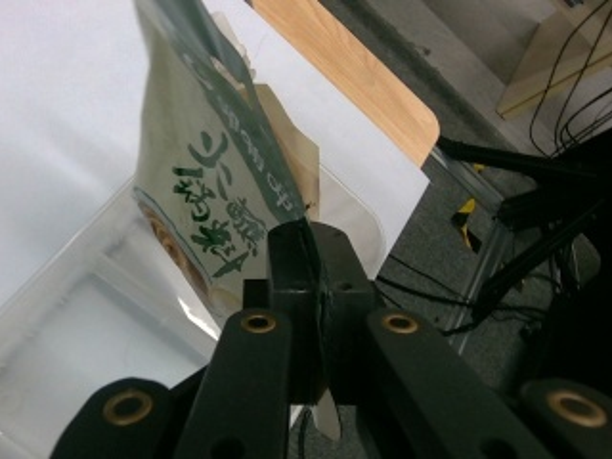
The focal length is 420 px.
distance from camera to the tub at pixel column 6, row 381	225 mm
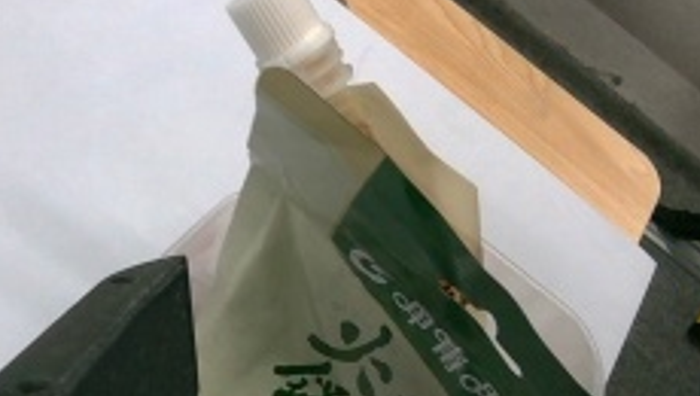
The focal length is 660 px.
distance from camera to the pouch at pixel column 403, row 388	166 mm
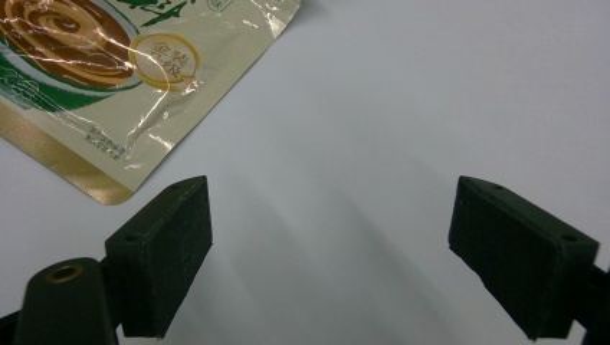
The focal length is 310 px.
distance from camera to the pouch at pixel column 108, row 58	130 mm
